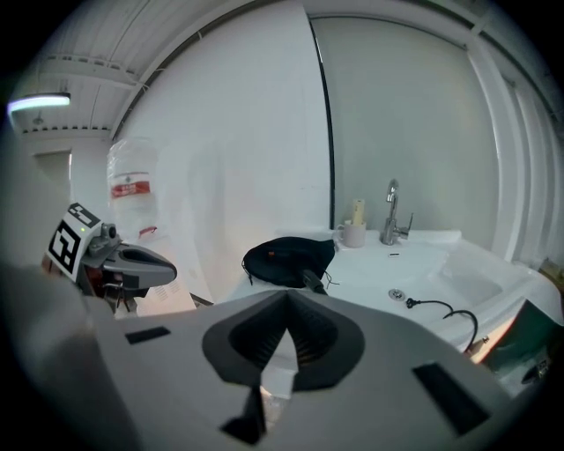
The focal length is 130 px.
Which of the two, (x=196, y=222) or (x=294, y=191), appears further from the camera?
(x=196, y=222)

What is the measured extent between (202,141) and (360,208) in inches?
37.89

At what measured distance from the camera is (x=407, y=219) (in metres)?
0.567

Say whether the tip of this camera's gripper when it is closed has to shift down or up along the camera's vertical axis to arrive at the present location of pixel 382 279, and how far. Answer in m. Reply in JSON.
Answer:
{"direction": "down", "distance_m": 0.170}

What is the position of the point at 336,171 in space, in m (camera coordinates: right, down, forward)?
(0.262, -0.264, 0.621)

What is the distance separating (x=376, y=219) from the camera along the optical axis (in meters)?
0.618

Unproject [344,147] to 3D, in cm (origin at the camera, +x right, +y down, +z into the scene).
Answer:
(30.3, -38.5, 58.7)

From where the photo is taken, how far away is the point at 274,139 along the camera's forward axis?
565 mm

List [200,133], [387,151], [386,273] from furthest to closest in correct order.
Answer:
1. [200,133]
2. [387,151]
3. [386,273]

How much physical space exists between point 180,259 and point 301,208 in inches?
45.08

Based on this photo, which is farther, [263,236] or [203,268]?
[203,268]

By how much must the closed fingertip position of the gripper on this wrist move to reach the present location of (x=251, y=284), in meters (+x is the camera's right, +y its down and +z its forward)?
(-0.074, 0.098, 0.205)

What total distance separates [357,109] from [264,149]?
542 mm

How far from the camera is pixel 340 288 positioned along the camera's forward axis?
452 mm

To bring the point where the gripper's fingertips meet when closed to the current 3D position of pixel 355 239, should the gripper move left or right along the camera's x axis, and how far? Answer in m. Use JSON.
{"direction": "right", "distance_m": 0.279}

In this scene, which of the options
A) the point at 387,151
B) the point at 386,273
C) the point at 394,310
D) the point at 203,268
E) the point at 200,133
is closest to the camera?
the point at 394,310

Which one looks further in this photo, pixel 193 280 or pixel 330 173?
pixel 193 280

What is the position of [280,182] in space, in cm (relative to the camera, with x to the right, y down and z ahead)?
(-1.6, -19.0, 60.3)

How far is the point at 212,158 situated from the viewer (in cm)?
68.2

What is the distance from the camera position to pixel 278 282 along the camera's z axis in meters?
0.301

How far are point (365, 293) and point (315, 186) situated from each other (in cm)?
47.5

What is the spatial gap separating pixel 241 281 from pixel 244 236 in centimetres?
42.5

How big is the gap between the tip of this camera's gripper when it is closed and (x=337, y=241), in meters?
0.482

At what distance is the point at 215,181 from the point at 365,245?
2.710 feet

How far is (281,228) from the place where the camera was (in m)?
0.649

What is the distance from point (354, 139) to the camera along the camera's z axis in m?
0.566

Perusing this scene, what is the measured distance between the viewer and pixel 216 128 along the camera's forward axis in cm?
63.6
